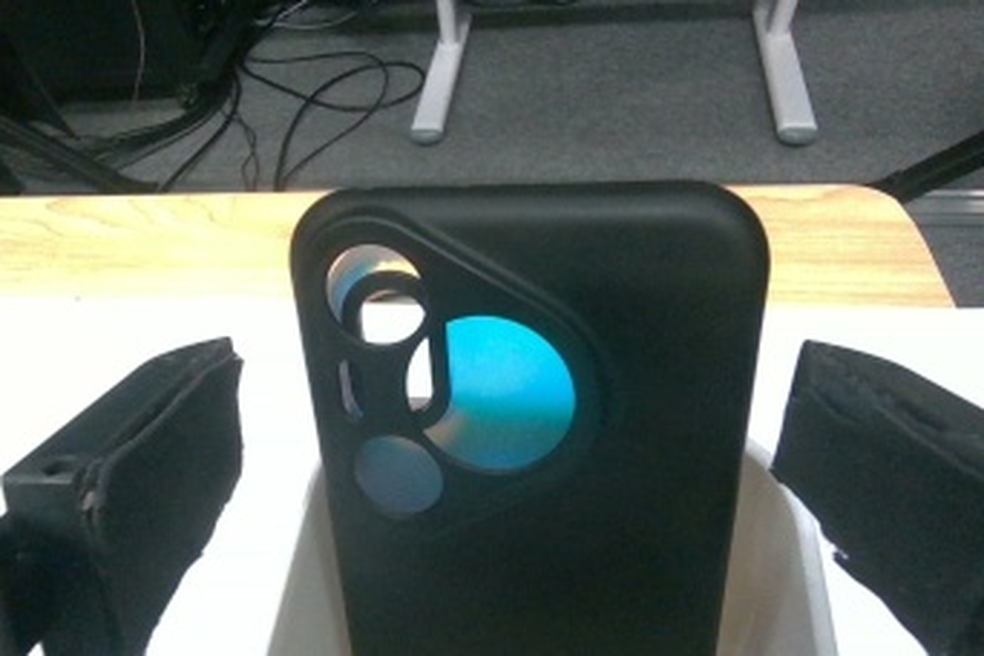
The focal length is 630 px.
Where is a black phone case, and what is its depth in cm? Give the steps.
Location: (533, 487)
Edges: (317, 431), (743, 431)
Apparent span = 743 - 317 = 426 px
True span ~ 7.3 cm
Distance from the camera = focal length * true span / apparent span = 630 * 7.3 / 426 = 10.8 cm
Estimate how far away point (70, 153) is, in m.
1.292
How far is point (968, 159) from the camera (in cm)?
96.0
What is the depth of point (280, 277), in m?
0.323
